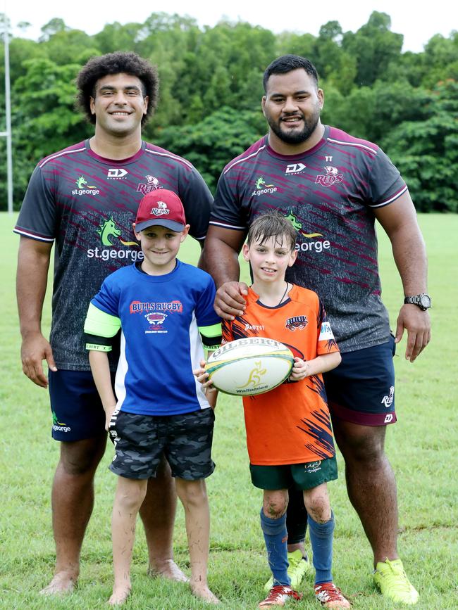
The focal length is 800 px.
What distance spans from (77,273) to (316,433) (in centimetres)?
135

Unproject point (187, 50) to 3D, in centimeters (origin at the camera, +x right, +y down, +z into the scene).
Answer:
(-347, -2114, 6619)

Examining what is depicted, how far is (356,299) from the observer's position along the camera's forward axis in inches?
149

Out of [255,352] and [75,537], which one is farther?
[75,537]

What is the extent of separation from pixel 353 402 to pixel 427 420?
304 cm

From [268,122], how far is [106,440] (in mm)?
1760

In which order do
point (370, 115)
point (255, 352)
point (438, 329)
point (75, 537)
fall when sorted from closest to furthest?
point (255, 352), point (75, 537), point (438, 329), point (370, 115)

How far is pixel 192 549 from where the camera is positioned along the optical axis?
11.9ft

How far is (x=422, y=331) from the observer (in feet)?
12.2

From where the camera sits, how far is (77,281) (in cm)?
380

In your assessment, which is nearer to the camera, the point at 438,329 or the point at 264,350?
the point at 264,350

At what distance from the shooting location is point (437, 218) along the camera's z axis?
38.3 m

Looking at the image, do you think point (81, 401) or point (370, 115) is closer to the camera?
point (81, 401)

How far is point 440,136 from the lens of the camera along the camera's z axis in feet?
165

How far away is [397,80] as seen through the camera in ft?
196

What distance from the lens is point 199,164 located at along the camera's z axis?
5194cm

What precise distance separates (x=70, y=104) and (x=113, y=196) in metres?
51.9

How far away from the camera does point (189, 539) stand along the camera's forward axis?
11.9 ft

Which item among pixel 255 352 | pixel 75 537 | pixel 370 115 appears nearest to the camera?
pixel 255 352

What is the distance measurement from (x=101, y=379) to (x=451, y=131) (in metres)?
49.9

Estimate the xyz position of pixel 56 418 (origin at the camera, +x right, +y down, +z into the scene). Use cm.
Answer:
(-83, 55, 387)

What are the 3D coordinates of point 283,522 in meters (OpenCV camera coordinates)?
(0.25, 0.99, 3.62)

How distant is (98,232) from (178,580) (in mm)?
1721
